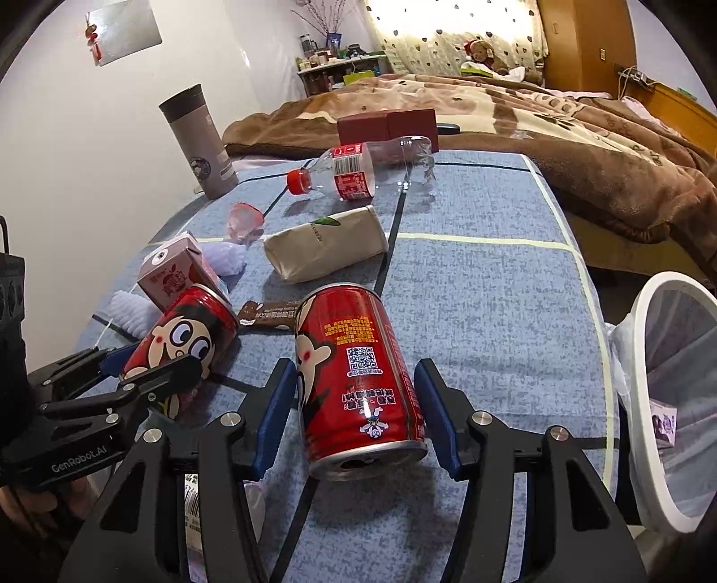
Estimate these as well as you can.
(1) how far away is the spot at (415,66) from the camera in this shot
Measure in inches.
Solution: ~66.6 in
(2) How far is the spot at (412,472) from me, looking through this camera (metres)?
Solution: ~0.112 m
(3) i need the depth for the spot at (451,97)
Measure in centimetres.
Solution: ~70.0 cm
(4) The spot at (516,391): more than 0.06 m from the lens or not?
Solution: yes
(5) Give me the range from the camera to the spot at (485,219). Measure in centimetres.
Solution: ~21.8 cm
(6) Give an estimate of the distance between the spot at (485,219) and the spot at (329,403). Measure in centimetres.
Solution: ~20.7 cm
